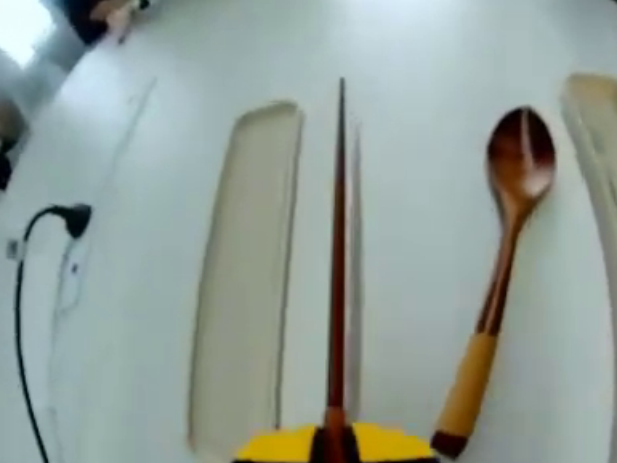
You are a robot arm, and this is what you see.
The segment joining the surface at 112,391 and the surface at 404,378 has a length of two hundred three millimetres.
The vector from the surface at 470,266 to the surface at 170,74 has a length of four hundred one millimetres.
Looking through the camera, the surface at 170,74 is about three hundred sixty-eight millimetres away.
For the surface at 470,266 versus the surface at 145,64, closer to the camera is the surface at 470,266.
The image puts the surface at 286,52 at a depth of two hundred eighty-six millimetres.
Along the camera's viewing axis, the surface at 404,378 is one hundred thirty-six millimetres out.
